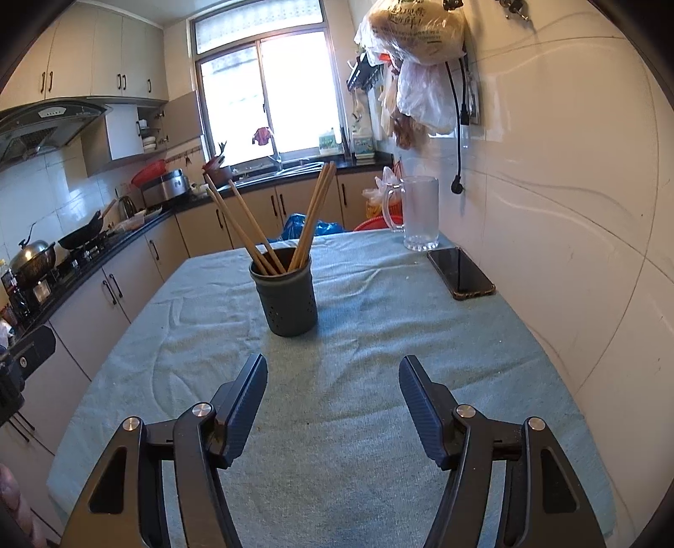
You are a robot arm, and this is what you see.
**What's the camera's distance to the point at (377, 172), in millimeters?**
About 1385 millimeters.

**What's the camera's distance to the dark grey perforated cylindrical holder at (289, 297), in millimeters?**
About 318 millimeters.

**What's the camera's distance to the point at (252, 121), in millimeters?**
About 1702 millimeters.

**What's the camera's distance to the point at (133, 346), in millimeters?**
About 364 millimeters.

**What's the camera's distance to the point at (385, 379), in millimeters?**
About 273 millimeters.

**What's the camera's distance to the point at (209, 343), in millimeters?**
About 359 millimeters.

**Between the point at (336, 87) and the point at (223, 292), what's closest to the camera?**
The point at (223, 292).

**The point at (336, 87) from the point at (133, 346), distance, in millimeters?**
About 2076 millimeters.

